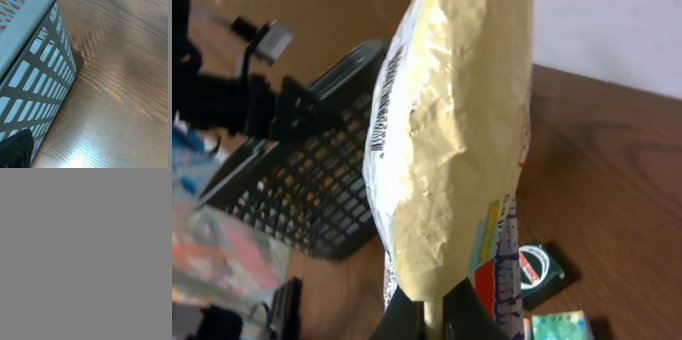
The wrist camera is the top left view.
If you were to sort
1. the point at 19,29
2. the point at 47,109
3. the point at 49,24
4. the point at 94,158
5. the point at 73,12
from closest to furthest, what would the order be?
the point at 19,29 < the point at 49,24 < the point at 47,109 < the point at 94,158 < the point at 73,12

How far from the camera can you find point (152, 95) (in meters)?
0.341

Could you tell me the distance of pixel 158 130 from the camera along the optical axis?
1.058ft

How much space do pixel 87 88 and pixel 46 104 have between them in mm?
137

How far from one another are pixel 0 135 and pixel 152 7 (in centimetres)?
43.7

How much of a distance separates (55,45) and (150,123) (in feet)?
0.881

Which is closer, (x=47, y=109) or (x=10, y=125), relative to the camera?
(x=10, y=125)

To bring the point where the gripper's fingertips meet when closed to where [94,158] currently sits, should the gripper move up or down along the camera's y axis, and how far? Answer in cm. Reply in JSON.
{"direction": "down", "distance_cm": 13.2}

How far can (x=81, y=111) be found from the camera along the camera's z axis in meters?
0.364

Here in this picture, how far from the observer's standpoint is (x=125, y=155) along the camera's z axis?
1.066ft

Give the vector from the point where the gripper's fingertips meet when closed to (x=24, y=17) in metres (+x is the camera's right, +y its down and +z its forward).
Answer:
(-0.057, -0.085, 0.029)

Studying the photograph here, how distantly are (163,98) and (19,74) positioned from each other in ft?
1.022

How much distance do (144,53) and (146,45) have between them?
21mm

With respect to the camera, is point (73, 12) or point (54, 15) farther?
point (73, 12)

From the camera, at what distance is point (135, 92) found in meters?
0.350

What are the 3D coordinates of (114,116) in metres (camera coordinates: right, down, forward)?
(0.071, 0.075, 0.348)

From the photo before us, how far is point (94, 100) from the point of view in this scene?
1.193 ft

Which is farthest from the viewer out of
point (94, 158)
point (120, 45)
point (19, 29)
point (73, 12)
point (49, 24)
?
point (73, 12)

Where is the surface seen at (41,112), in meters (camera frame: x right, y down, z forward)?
(-0.066, 0.045, 0.253)

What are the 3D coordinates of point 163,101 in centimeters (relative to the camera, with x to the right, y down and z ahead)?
(18.7, 4.1, 33.3)

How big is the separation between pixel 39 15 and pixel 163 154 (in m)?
0.349

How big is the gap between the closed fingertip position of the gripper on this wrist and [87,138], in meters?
0.269

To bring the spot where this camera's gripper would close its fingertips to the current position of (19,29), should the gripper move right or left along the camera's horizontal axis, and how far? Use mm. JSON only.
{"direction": "left", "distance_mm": 60}

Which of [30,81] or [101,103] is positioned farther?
[101,103]

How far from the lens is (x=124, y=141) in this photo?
33.1 cm

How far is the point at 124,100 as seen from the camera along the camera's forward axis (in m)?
0.351

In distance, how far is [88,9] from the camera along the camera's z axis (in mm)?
421
